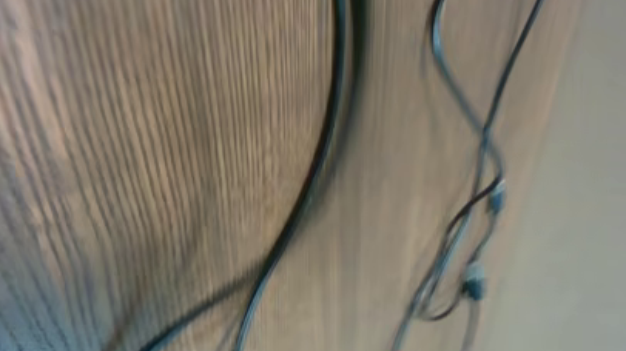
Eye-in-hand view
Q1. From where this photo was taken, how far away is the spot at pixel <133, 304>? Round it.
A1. 15 cm

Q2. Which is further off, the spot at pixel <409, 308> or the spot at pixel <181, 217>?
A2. the spot at pixel <409, 308>

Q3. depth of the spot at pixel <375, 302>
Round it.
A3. 30 cm

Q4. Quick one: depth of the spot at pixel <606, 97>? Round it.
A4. 38 cm

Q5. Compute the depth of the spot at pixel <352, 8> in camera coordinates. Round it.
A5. 18 cm

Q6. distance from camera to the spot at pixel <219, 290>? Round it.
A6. 18 cm

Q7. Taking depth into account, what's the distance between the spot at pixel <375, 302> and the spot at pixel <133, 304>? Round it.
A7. 17 cm

